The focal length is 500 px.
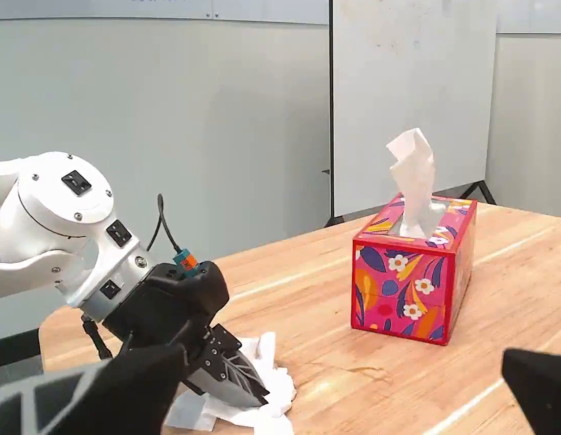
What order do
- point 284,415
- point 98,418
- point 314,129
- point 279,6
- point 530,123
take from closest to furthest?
point 98,418
point 284,415
point 279,6
point 314,129
point 530,123

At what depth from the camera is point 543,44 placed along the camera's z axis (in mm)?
2594

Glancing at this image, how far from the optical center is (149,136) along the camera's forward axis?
6.473ft

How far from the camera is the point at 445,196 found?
9.259 ft

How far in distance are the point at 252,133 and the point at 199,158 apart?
0.910ft

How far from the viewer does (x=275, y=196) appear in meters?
2.373

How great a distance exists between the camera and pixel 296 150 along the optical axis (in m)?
2.387

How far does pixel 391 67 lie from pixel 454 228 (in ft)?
6.097

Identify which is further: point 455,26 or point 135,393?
point 455,26

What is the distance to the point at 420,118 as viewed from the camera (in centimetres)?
247.8

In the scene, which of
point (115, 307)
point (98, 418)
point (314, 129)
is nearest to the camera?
point (98, 418)

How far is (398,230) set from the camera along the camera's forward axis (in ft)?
1.956

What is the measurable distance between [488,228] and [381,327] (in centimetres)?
47.4

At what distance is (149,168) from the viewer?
200.6cm

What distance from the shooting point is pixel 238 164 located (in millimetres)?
2230

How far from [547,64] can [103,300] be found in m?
2.897

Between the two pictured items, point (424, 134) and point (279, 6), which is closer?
point (279, 6)

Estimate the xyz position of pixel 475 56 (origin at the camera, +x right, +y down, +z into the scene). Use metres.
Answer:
(1.072, -0.906, 2.630)

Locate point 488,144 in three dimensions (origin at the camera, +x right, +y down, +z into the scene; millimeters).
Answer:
(1306, -469, 3008)

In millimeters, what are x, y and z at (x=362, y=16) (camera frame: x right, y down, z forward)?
(343, -878, 2104)

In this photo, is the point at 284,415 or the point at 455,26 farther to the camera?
the point at 455,26

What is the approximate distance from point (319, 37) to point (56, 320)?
6.509 ft

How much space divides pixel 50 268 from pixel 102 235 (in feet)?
0.163
